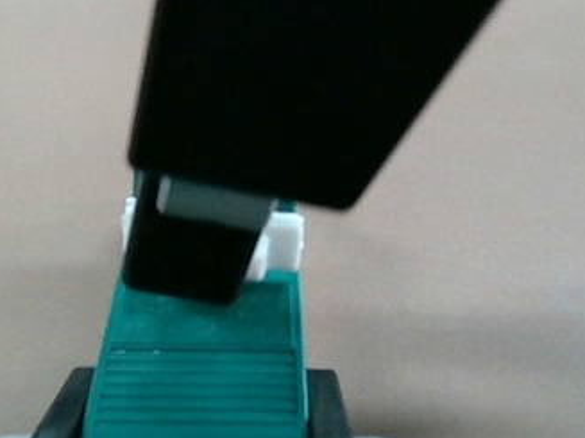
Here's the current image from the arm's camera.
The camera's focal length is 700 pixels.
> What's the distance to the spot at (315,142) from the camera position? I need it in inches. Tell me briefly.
About 3.9 inches.
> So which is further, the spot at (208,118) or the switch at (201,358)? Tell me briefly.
The switch at (201,358).
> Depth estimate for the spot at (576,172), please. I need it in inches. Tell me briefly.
10.5 inches from the camera.
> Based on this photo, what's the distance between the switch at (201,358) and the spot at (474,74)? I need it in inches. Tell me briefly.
Best guess: 9.3 inches.
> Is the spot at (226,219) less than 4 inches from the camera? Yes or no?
no
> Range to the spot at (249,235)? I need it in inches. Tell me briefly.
Close to 5.1 inches.
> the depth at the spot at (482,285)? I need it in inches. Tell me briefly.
The camera is 8.4 inches from the spot at (482,285).
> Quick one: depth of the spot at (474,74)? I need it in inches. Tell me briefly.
About 13.0 inches.
